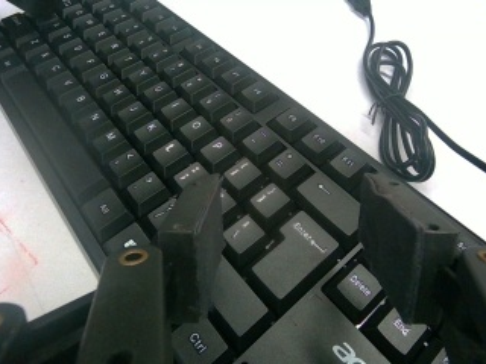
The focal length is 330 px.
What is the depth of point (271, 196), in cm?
14.5
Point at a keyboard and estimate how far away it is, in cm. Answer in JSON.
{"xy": [140, 109], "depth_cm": 17.9}
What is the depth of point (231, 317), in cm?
11.9
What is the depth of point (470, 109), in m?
0.208
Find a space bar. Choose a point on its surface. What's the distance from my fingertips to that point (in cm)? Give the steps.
Where the fingertips would meet: at (288, 200), depth ≈ 11.2 cm
Space bar: at (72, 161), depth ≈ 16.3 cm
Ahead = object depth - fingertip depth = 16.3 - 11.2 = 5.1 cm
Right of the fingertips ≈ -10.3 cm
Down from the fingertips ≈ -1.6 cm
Straight-line distance = √(ahead² + right² + down²) = √(5.1² + (-10.3)² + (-1.6)²) = 11.6 cm
